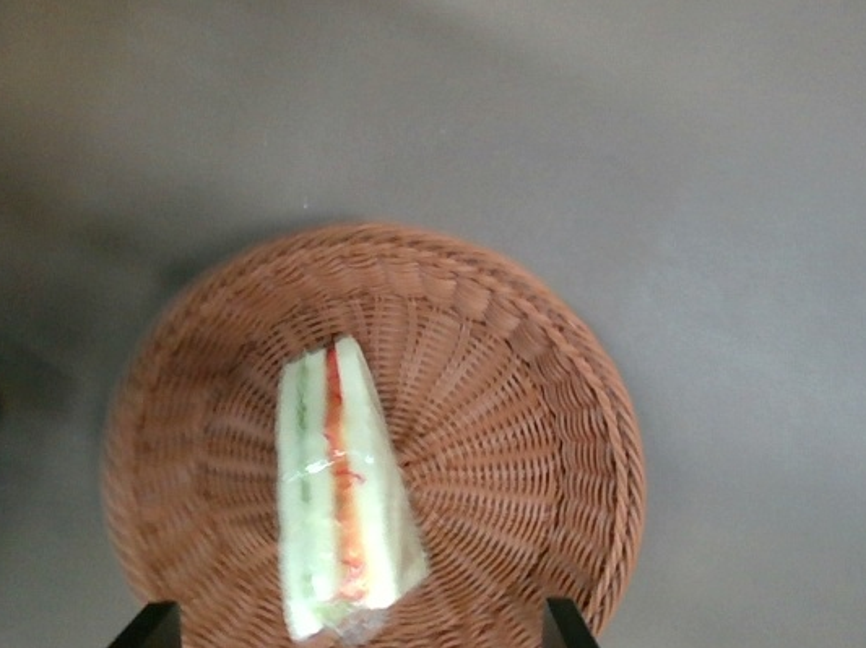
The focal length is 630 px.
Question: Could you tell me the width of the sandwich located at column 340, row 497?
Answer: 6 centimetres

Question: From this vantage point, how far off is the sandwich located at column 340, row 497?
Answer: 30 centimetres

